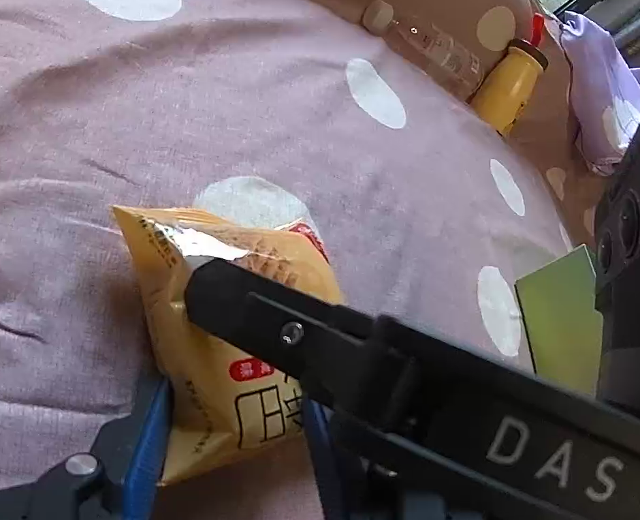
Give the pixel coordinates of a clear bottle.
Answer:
(433,48)

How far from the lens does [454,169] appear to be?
0.347 meters

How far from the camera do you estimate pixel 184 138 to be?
0.566ft

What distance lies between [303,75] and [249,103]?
2.54 inches

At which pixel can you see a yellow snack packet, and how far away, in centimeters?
[203,392], 10.4 centimeters

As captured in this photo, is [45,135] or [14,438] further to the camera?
[45,135]

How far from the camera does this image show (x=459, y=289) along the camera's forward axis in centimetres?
26.6

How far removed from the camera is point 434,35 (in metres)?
0.451

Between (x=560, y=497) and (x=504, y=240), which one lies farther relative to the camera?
(x=504, y=240)

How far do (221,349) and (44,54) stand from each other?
5.89 inches

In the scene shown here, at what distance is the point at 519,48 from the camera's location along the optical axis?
0.490 m

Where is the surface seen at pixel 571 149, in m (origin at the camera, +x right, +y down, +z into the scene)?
(0.459, -0.198, 0.634)

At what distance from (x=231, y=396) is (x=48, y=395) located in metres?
0.056

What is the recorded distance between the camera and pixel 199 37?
0.208 meters

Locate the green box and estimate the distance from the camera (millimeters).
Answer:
[559, 313], 291 millimeters

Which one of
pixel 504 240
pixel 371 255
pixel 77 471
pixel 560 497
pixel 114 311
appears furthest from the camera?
pixel 504 240

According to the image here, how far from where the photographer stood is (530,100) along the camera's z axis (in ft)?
1.831

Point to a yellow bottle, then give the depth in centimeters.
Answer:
(508, 95), 50.9 centimeters

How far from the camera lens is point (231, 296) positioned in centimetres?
10.0

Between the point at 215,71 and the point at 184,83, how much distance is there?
26mm

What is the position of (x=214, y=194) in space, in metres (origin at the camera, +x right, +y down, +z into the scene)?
(-0.043, -0.028, 0.170)
